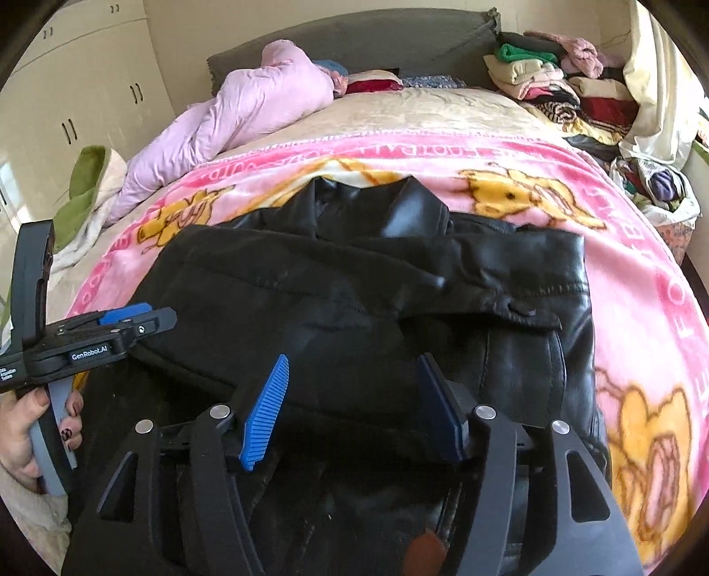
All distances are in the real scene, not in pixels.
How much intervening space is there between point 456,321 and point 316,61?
1555mm

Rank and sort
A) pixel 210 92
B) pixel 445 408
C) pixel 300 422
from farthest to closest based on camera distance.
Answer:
pixel 210 92, pixel 300 422, pixel 445 408

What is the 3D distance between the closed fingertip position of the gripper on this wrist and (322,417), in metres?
0.04

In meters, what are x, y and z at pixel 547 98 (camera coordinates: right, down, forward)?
(0.957, -0.943, 0.810)

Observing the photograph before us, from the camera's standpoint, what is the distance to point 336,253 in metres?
0.22

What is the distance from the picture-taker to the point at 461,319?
0.15 meters

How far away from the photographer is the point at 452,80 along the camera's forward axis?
1.21 meters

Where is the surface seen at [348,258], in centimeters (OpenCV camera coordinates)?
(-0.4, -2.5, 21.0)

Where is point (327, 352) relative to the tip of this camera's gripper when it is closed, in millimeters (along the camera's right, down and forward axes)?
(-17, 2, 40)

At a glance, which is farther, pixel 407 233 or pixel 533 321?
pixel 407 233

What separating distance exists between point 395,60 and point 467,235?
1.79m

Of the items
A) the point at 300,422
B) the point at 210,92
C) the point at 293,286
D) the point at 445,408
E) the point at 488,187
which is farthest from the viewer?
the point at 210,92

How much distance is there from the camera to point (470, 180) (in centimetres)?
31.3

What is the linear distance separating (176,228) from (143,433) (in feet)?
1.49

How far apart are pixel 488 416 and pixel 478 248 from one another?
0.14 metres

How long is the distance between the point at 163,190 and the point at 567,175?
3.461ft

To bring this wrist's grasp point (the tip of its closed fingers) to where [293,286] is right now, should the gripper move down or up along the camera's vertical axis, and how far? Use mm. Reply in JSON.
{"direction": "up", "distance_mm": 40}

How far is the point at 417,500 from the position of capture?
0.365 ft

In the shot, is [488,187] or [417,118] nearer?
[488,187]

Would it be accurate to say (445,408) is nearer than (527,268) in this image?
Yes

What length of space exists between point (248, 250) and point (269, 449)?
0.556ft

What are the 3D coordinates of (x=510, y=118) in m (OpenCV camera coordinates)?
(0.519, -0.566, 0.647)

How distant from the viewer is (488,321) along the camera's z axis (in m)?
0.14

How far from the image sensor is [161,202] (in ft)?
1.65

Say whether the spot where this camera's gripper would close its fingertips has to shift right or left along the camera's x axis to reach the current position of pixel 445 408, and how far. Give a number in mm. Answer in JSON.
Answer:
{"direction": "right", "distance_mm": 28}

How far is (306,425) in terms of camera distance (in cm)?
14.3

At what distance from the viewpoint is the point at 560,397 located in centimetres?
10.5
